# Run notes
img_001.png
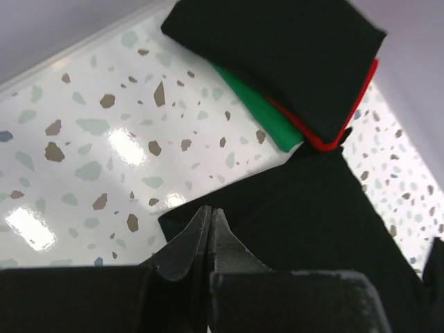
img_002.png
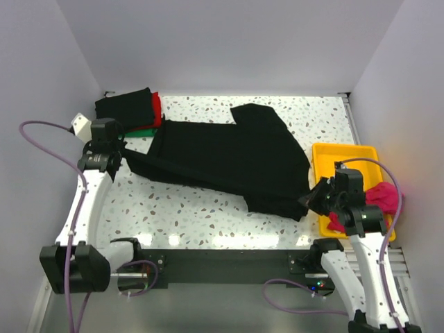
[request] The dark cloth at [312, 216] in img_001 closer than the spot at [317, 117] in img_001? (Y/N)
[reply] N.
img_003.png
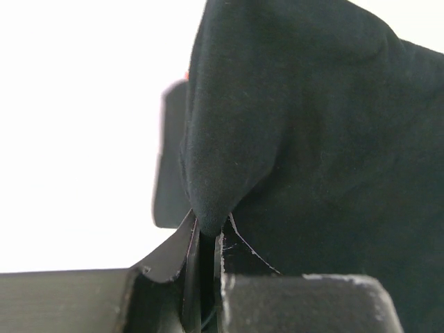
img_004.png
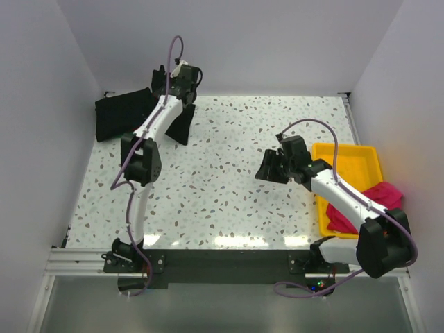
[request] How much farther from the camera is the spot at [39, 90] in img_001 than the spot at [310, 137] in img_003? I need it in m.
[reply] 0.103 metres.
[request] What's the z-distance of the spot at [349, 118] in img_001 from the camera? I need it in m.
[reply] 0.360 metres.
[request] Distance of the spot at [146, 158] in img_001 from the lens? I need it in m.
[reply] 0.324 metres.
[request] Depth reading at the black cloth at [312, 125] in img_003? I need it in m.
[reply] 0.185 metres.
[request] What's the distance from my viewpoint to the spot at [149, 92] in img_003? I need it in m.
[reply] 0.423 metres.
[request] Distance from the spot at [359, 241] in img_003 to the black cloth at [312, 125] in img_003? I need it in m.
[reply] 0.098 metres.
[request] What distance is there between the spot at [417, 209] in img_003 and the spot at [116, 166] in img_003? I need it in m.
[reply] 0.384 metres.
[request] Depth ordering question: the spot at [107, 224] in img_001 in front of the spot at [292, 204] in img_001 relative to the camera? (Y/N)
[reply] Y.
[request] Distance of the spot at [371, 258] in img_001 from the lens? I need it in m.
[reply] 0.438 metres.
